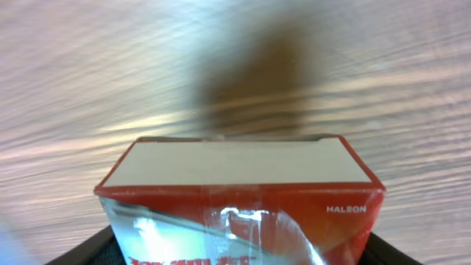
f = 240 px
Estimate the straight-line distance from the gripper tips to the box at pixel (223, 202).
Around 4.3 centimetres to the box at pixel (223, 202).

